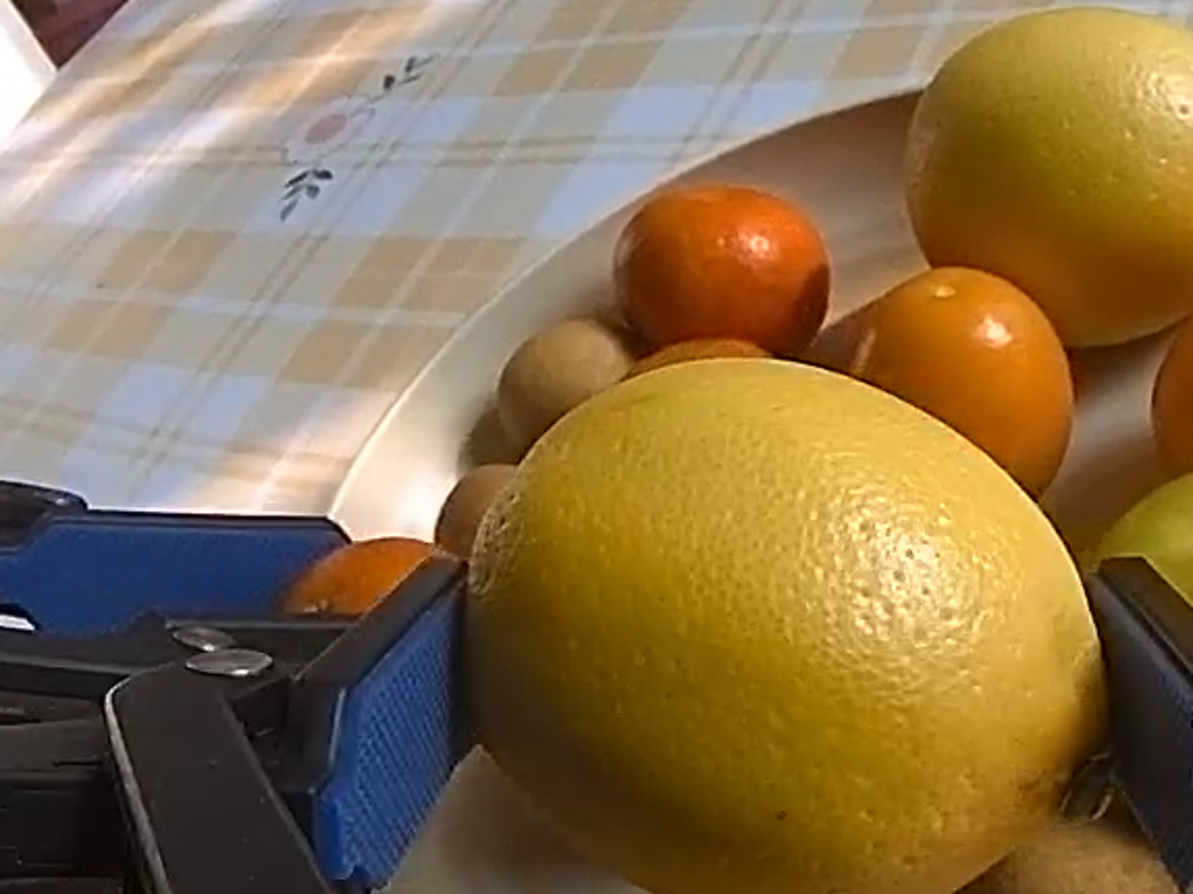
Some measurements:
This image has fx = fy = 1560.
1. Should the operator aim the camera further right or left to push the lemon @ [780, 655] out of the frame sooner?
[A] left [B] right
A
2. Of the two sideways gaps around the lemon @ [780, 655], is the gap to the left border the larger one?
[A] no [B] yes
B
